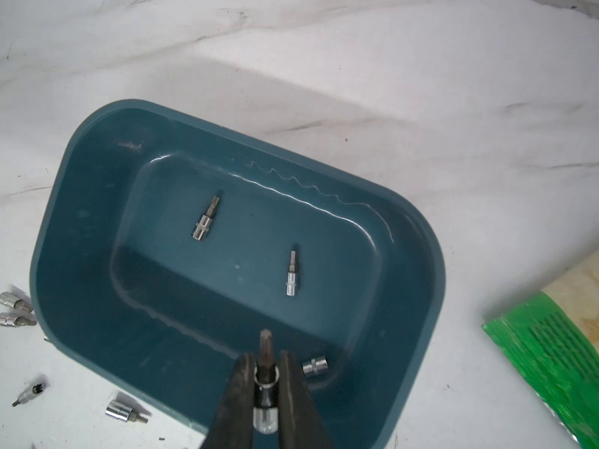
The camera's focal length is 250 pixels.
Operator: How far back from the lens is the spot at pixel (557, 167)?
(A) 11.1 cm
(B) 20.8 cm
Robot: B
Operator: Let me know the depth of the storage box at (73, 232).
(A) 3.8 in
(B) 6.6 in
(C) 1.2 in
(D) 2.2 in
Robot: B
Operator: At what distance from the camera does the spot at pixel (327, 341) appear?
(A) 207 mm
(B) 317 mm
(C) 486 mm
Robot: A
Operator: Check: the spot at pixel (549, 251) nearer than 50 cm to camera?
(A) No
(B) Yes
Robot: B
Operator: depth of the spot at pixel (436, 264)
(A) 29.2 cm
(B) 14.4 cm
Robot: B
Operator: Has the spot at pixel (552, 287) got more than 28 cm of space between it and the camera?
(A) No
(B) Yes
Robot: A
